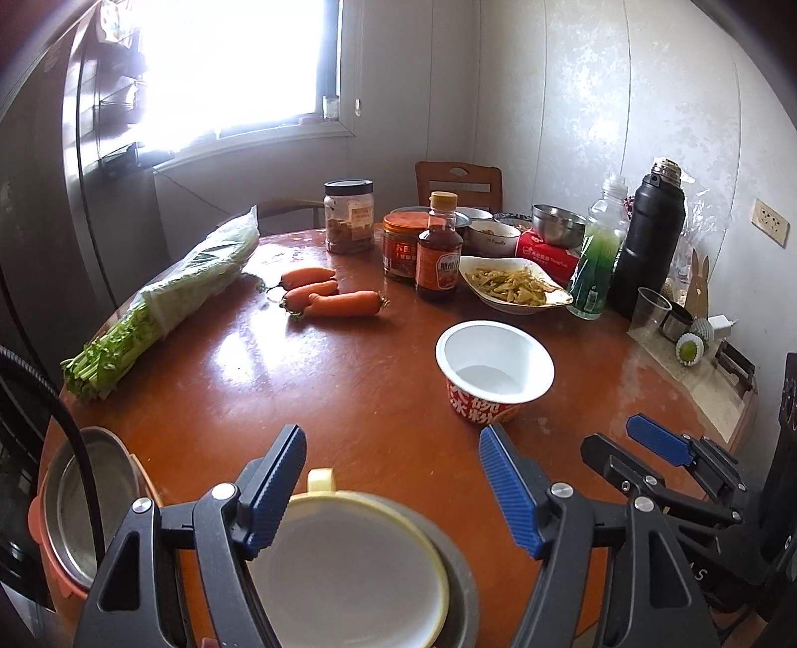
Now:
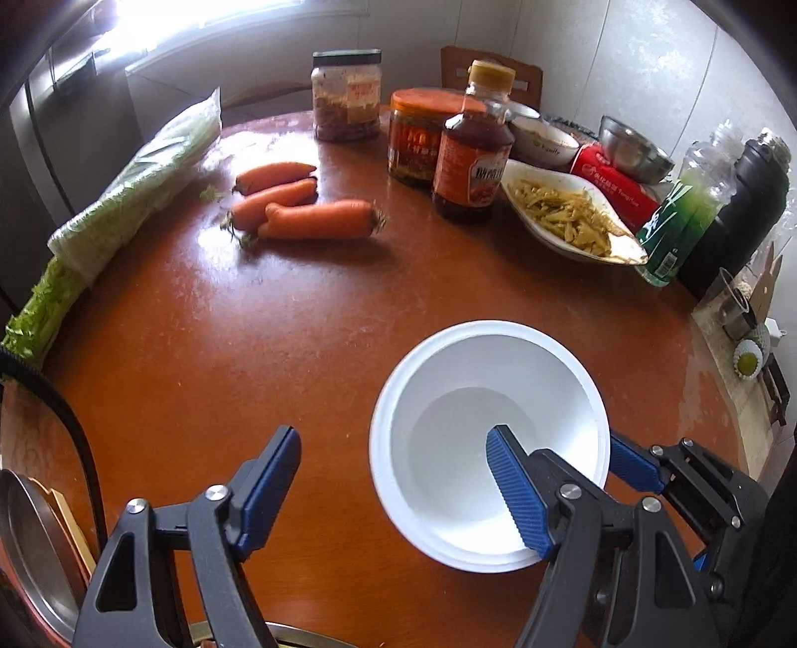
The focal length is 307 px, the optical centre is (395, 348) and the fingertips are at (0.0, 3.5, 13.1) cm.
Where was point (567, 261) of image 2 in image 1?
[513, 316]
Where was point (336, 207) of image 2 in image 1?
[356, 294]
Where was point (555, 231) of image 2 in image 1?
[500, 297]
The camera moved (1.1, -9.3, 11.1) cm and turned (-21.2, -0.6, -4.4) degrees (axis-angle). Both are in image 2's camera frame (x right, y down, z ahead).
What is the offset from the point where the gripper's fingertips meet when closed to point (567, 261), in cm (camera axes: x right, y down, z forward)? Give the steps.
Same point in image 1: (513, 316)
Lens distortion: too large to triangulate
Estimated depth ~ 25.6 cm
Right of the camera ~ 16.8 cm
Down from the camera ~ -8.4 cm
Offset = (right, down, depth) - fingertips = (16.8, -8.4, 25.6) - (0.0, 3.5, 13.1) = (16.8, -11.9, 12.5) cm
Between the fingers? no
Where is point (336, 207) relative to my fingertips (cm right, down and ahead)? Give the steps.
Same point in image 1: (356, 294)
Lens distortion: too large to triangulate
Estimated depth ~ 21.5 cm
Right of the camera ~ -4.5 cm
Down from the camera ~ -10.9 cm
Offset = (right, down, depth) - fingertips = (-4.5, -10.9, 21.5) - (0.0, 3.5, 13.1) = (-4.5, -14.4, 8.4) cm
Between the fingers? no
